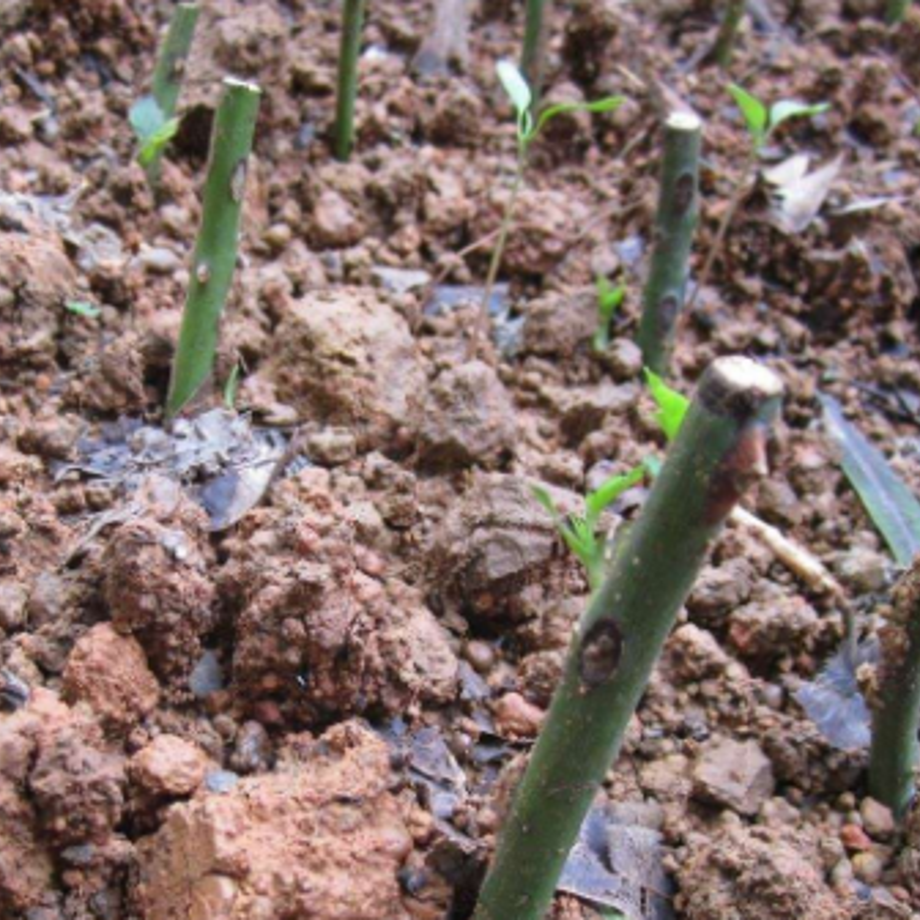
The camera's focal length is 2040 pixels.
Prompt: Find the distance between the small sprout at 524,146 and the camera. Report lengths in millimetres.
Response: Somewhere near 456mm.

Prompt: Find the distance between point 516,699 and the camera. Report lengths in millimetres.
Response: Somewhere near 415mm.

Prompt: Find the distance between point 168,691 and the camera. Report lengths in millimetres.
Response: Somewhere near 394mm.

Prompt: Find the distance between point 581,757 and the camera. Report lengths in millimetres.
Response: Somewhere near 340mm.

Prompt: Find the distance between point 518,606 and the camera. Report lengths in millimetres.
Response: Somewhere near 427mm.

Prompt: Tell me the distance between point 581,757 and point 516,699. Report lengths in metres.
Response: The distance is about 0.076m.

